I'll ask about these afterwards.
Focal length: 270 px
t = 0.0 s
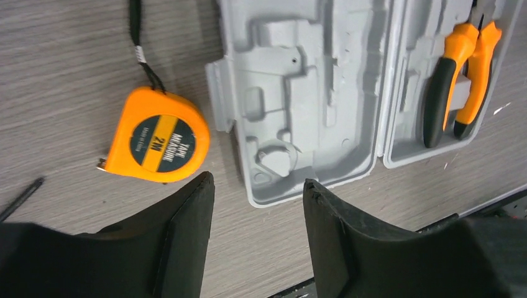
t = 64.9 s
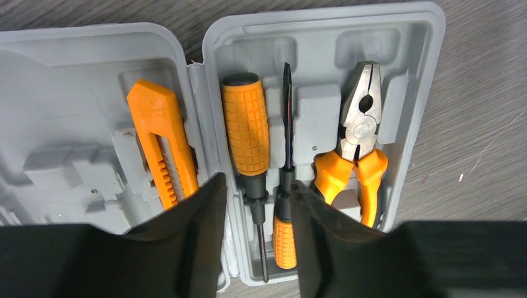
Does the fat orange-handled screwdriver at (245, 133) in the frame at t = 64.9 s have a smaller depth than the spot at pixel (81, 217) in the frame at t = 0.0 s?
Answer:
yes
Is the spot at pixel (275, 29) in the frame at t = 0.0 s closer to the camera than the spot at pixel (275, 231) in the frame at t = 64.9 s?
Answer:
yes
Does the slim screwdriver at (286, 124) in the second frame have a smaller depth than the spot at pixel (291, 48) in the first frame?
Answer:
yes
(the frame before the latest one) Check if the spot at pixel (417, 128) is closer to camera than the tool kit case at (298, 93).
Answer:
no
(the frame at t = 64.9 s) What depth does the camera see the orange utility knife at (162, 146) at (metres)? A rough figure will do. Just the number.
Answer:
0.15
